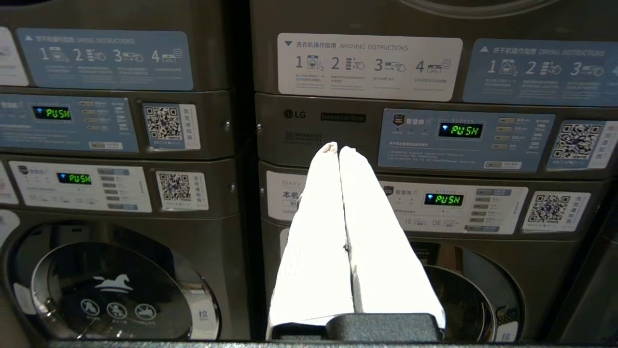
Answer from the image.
With respect to the white horse logo at 110,285, what is the relative position of the QR-code sticker at 556,208 along the camera's left/right, up/down and forward/back axes?
a) right by 970mm; up by 213mm; back by 190mm
b) left by 970mm; down by 213mm; back by 190mm
c) right by 970mm; down by 213mm; back by 190mm
d) left by 970mm; up by 213mm; back by 190mm
a)
Is the QR-code sticker too wide to fit in the gripper, which opens to 60mm?
a) Yes
b) No
a)
